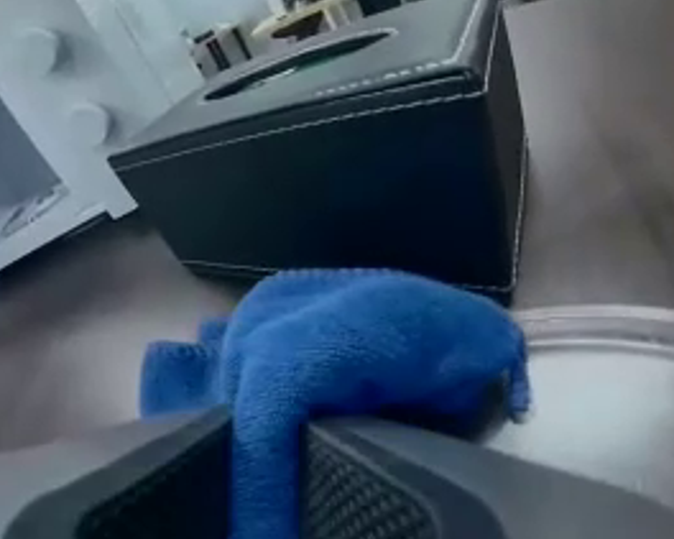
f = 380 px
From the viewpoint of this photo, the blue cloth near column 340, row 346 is 4.0 inches away.
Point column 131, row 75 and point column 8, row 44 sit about 4.6 inches from each other.
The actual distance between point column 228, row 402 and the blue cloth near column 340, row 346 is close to 1.4 inches.
